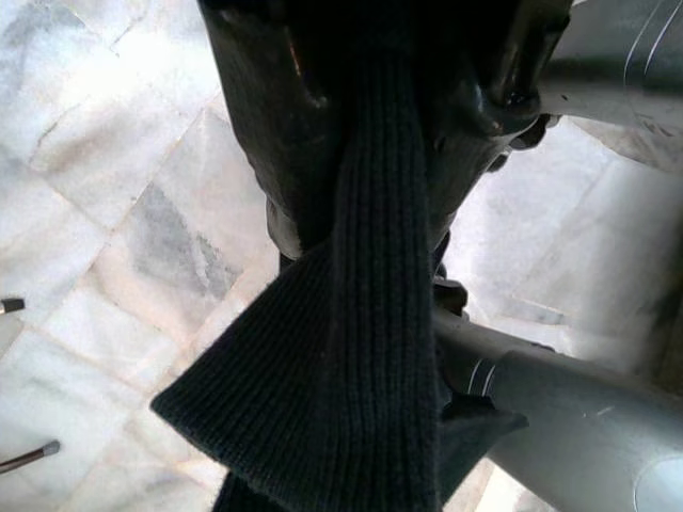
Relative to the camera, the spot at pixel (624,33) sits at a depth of 0.286 m.
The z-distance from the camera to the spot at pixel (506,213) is 0.838 m.
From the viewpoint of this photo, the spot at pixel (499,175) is 0.821 m away.
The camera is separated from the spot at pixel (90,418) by 0.916 m.
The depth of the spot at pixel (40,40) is 0.742 m.
